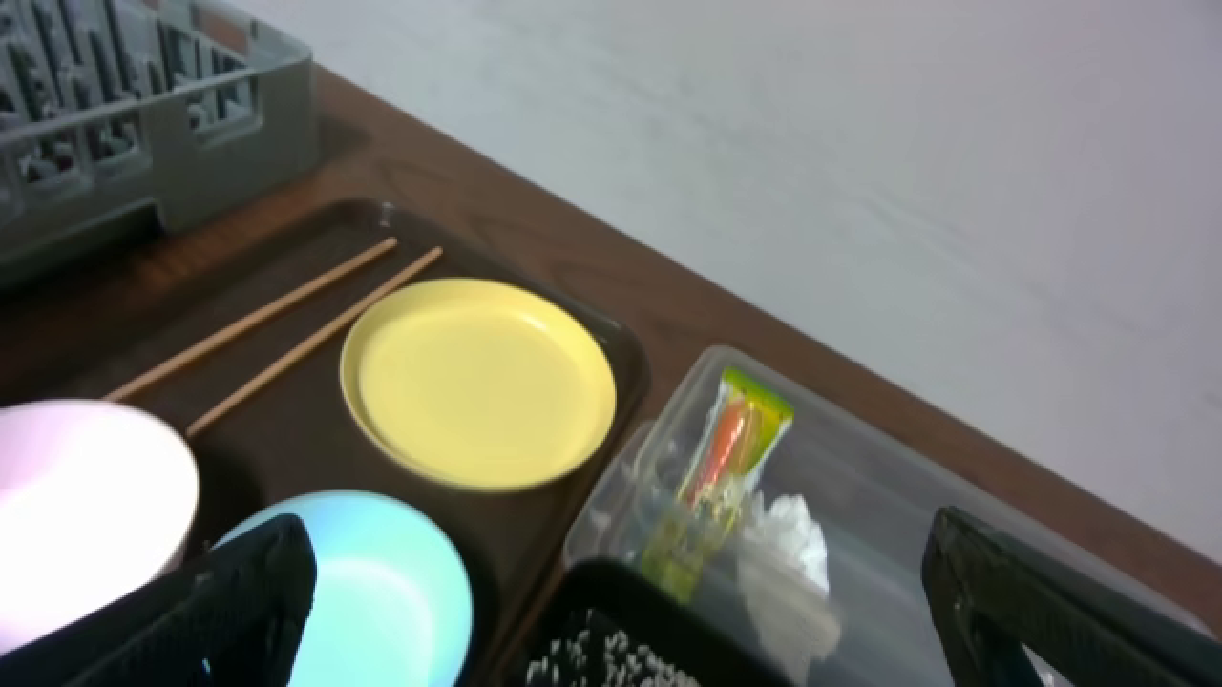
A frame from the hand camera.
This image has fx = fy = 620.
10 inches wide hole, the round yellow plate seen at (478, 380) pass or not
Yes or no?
yes
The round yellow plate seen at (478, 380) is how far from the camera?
Approximately 433 millimetres.
